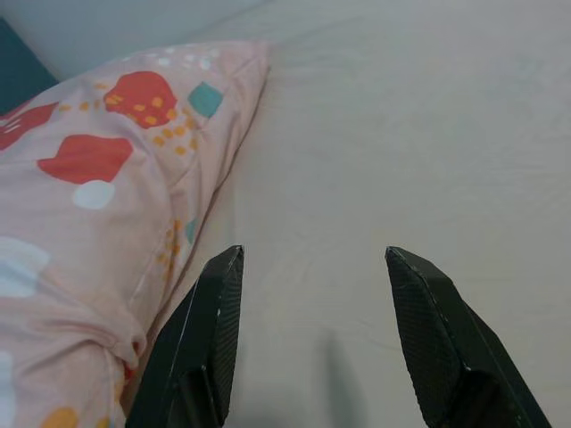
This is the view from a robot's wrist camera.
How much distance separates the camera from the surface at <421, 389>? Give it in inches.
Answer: 3.4 inches
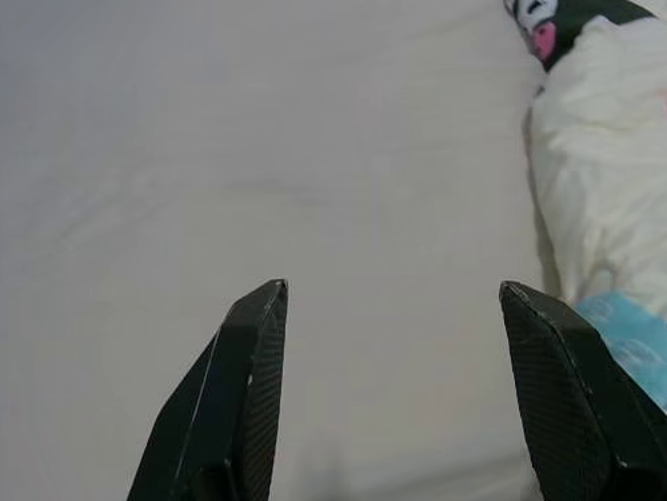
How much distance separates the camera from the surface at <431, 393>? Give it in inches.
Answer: 14.4 inches
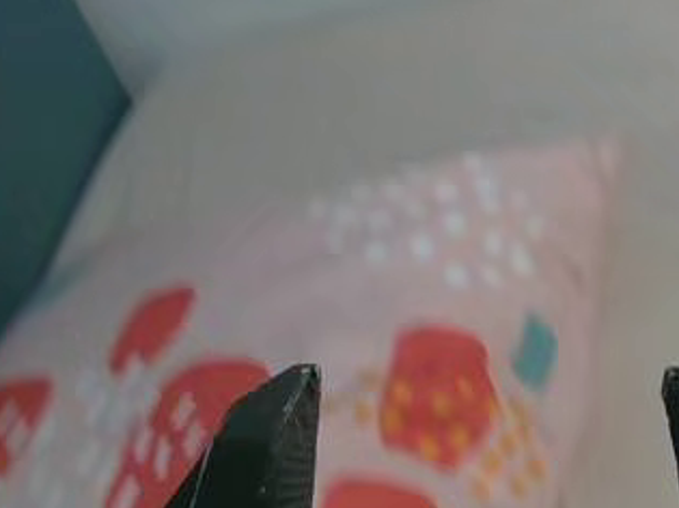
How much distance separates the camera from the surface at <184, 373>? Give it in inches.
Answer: 16.8 inches
